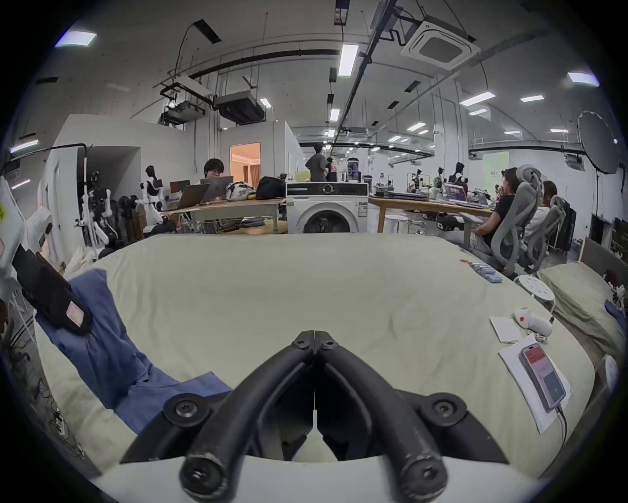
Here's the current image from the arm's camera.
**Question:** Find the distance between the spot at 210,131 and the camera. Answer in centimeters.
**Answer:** 457.2

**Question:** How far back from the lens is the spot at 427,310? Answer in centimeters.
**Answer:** 36.0

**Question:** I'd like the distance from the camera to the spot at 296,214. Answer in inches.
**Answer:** 51.5

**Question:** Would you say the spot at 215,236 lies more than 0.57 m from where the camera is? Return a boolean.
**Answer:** True

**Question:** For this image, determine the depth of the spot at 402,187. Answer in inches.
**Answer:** 273.6

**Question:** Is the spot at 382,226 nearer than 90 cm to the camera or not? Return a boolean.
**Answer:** False

